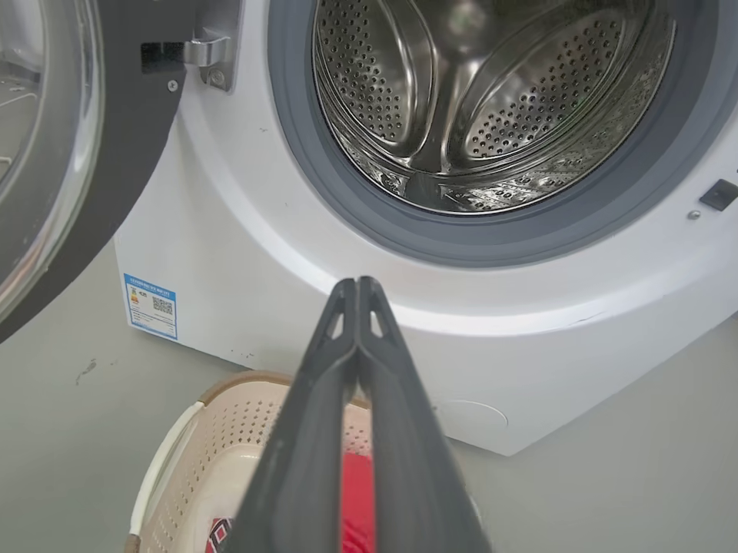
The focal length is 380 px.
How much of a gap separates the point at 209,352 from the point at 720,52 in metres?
0.612

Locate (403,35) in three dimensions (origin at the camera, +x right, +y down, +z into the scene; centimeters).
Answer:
(5.4, -37.7, 58.3)

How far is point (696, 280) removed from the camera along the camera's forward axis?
330 mm

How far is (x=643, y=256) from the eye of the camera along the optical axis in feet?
1.137

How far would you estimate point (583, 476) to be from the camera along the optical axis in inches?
25.39

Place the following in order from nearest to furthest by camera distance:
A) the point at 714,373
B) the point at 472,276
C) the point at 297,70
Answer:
the point at 297,70
the point at 472,276
the point at 714,373

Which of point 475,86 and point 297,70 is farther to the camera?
point 475,86

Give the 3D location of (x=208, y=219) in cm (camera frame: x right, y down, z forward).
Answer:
(-16.1, -5.7, 37.9)

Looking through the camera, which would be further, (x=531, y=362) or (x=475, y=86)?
(x=475, y=86)

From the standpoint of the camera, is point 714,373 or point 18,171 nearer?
point 18,171

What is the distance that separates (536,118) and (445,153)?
0.162m

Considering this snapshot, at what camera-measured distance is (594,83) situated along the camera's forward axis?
60.4 cm

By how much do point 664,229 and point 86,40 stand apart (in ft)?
1.348

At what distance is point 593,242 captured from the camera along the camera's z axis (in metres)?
0.351

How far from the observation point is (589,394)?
46.3 cm

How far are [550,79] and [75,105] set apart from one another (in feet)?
2.179

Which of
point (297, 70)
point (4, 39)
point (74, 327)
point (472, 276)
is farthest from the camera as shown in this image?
point (74, 327)

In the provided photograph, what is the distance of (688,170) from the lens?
0.954 feet

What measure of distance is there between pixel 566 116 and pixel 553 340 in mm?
435

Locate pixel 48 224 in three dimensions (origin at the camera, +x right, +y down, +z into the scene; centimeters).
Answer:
(-13.7, -2.2, 15.8)

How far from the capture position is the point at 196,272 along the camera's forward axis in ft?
1.423

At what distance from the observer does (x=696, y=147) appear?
10.92 inches

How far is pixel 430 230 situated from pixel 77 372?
50.1cm
